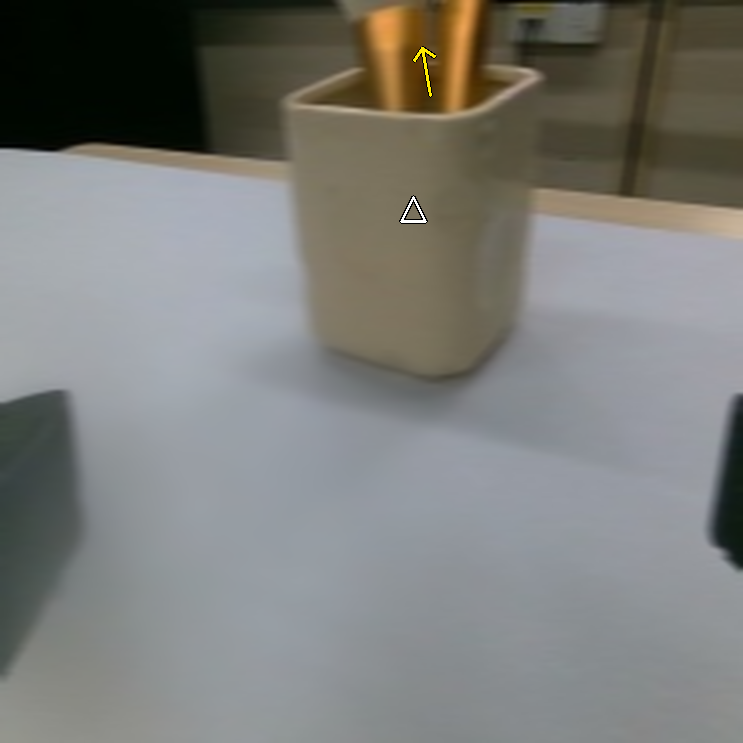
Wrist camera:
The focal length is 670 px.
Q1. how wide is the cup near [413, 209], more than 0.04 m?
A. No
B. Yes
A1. B

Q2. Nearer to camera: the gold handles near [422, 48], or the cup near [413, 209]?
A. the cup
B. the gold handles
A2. A

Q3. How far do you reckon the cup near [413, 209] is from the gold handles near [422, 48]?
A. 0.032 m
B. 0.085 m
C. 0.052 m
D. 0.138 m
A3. B

